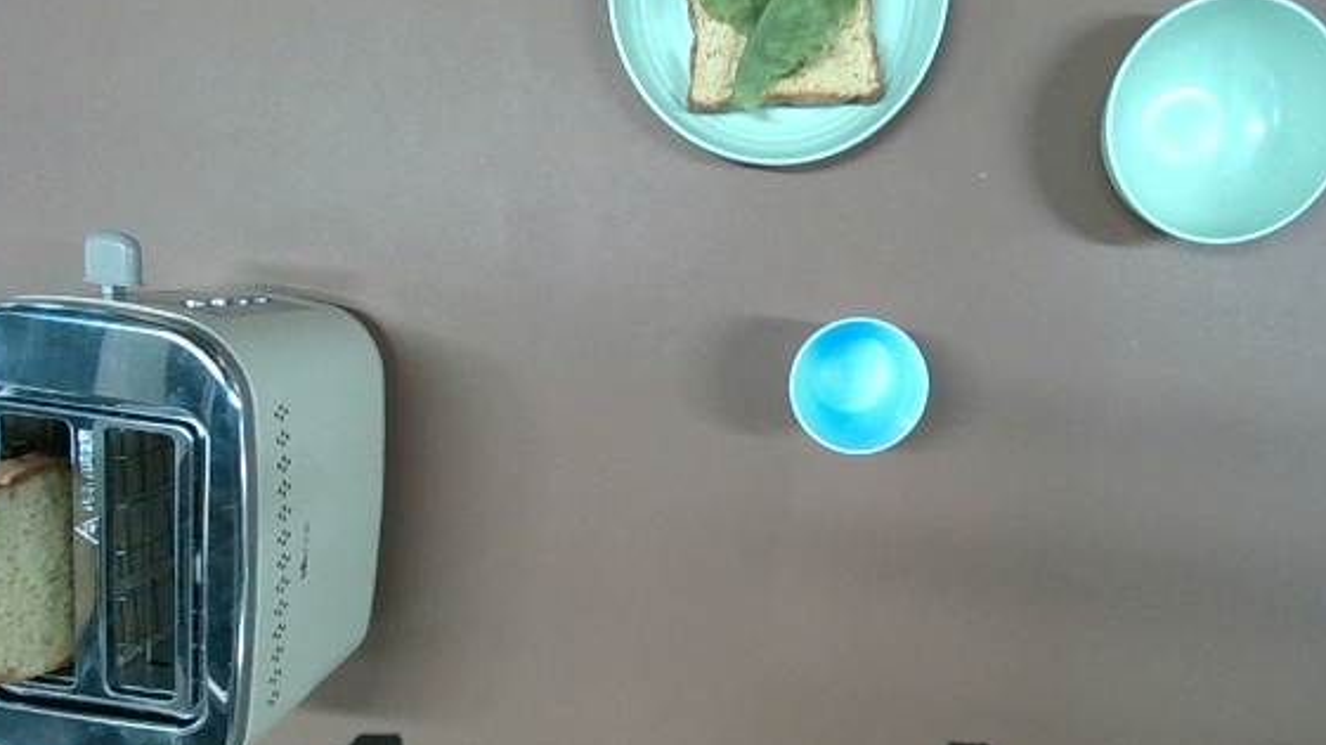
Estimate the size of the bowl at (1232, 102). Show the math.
Actual span ≈ 13.3 cm
Edges: (1145, 33), (1312, 200)
Span in pixels = √((1312 − 1145)² + (200 − 33)²) = 236 px
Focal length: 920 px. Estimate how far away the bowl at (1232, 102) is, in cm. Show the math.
Distance from the camera = focal length × actual span / span in pixels = 920 × 13.3 / 236 = 51.8 cm
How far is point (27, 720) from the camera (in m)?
0.459
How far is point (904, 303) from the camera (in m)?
0.585
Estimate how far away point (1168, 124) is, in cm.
54.5
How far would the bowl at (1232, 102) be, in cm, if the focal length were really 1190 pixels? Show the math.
Distance from the camera = focal length × actual span / span in pixels = 1190 × 13.3 / 236 = 67.1 cm
